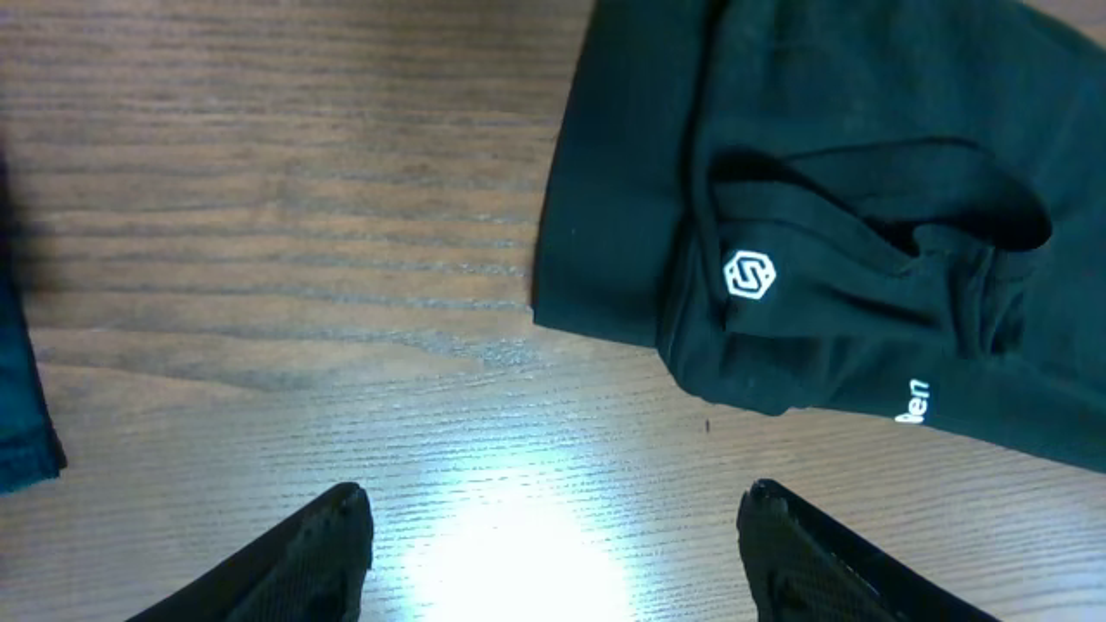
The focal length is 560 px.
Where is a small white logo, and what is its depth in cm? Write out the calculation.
Location: (750, 270)
Endpoints: (724, 275), (775, 275)
Size in the image = 775 − 724 = 51 px
Real size ≈ 1.7 cm
Depth = focal length × real size / size in the image = 560 × 1.7 / 51 = 18.7 cm
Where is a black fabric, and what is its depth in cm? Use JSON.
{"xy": [858, 139], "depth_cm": 22.9}
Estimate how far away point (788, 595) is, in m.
0.079
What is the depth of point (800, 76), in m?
0.224
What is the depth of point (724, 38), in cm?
21.6
